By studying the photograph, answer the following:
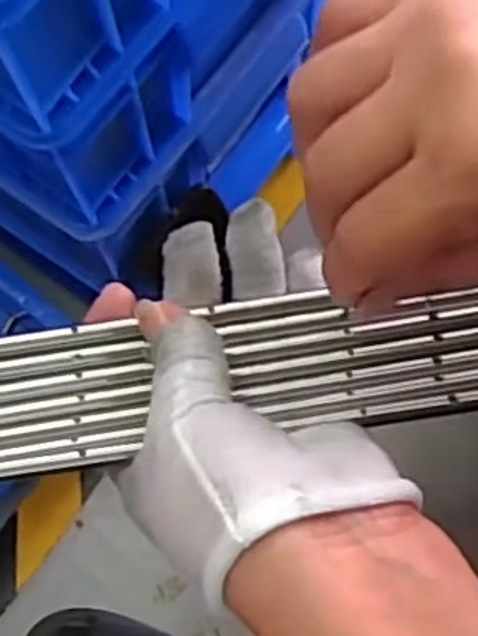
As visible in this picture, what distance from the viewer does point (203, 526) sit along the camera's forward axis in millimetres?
240

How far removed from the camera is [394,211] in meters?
0.248

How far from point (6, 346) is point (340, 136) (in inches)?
5.30

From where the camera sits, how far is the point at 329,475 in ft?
0.816

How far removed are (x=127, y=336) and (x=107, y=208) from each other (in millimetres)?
225

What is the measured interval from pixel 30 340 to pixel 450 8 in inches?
6.69

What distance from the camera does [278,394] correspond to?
1.008 ft

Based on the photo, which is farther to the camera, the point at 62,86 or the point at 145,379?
the point at 62,86

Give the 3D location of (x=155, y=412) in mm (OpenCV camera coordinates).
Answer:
(-26, 30, 269)

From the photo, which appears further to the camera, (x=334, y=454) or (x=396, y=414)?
(x=396, y=414)

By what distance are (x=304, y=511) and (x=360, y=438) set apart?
0.148ft

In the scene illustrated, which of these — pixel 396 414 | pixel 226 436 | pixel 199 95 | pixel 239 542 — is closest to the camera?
pixel 239 542

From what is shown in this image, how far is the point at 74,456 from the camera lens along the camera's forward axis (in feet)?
0.948

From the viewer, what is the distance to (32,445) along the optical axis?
0.298 meters

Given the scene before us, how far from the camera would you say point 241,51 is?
561 mm

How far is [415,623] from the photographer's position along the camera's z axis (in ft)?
0.763

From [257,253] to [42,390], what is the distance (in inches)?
3.55

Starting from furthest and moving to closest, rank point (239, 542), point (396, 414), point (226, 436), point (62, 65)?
1. point (62, 65)
2. point (396, 414)
3. point (226, 436)
4. point (239, 542)

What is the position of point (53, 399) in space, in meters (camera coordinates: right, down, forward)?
(-0.064, 0.029, 0.305)

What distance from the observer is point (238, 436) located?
0.842 feet

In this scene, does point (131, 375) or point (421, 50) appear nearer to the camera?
point (421, 50)

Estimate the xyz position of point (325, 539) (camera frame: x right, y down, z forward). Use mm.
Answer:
(24, 61, 237)
